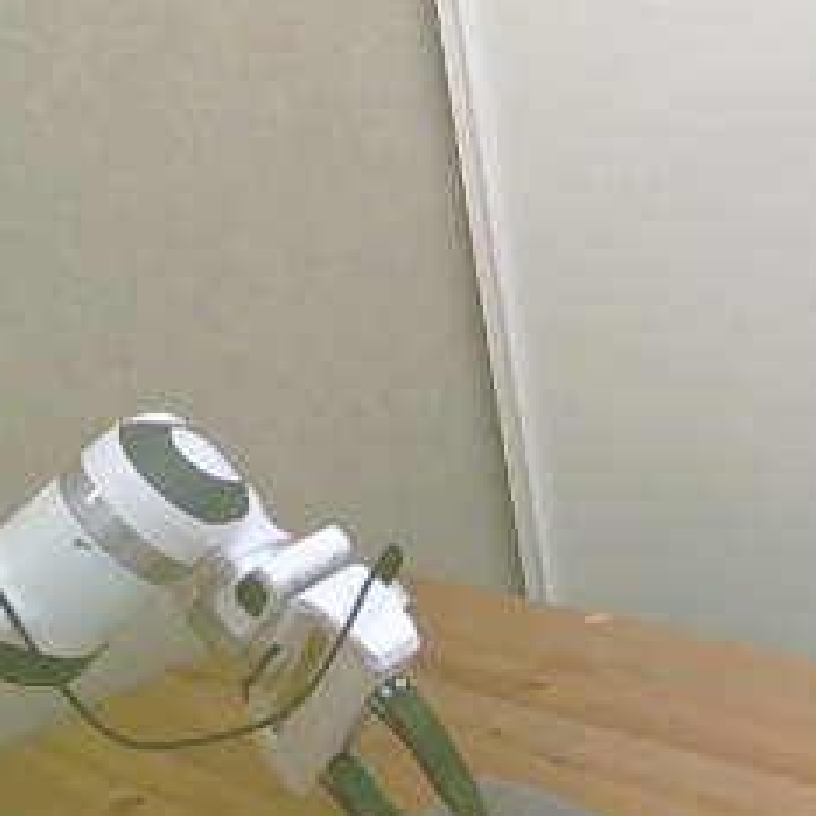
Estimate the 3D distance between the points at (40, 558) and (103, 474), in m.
0.060
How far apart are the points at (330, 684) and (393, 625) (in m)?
0.068
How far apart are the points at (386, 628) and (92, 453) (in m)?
0.203
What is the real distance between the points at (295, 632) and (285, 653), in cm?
2.6
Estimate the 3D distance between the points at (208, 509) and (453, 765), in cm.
21.4
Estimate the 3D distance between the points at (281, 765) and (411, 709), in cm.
15.1
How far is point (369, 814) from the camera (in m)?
0.903
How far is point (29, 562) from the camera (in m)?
0.807
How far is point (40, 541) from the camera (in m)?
0.808
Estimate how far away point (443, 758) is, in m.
0.842
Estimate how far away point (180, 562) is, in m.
0.832
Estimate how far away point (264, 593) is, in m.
0.847
